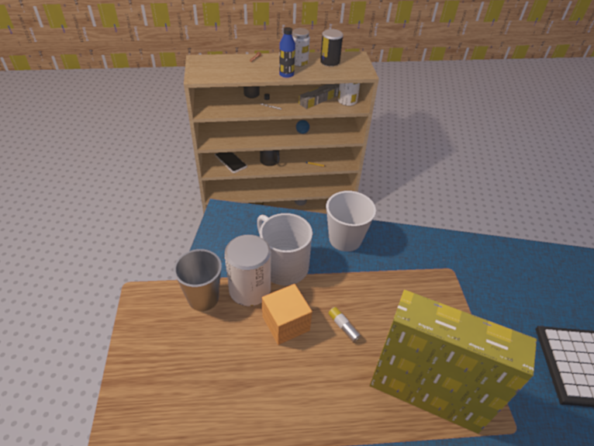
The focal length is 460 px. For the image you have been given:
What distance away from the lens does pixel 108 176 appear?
226.4 centimetres

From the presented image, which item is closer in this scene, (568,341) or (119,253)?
(568,341)

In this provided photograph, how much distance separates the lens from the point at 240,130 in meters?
1.843

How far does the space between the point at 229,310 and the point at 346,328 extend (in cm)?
20.2

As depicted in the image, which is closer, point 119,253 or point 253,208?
point 253,208

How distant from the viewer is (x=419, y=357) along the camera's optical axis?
59.1 cm

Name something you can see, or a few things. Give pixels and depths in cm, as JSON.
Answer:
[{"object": "block", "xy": [286, 314], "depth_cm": 71.3}, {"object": "mug", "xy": [287, 239], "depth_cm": 86.4}, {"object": "box", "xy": [452, 362], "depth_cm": 56.9}, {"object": "can", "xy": [248, 269], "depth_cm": 71.2}]

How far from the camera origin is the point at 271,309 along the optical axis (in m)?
0.717

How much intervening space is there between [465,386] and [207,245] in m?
0.516

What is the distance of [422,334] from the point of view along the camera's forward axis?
557mm

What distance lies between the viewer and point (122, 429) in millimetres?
641

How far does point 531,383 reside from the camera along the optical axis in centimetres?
71.6

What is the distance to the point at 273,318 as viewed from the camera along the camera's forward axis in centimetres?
71.0

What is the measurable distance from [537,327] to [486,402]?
9.78 inches

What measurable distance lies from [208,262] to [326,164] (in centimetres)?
123.8

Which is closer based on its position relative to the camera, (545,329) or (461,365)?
(461,365)

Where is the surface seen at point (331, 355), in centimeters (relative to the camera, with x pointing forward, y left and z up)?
(73.3, -5.5, -21.3)

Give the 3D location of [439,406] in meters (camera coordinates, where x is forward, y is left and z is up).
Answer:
(0.651, -0.203, -0.261)
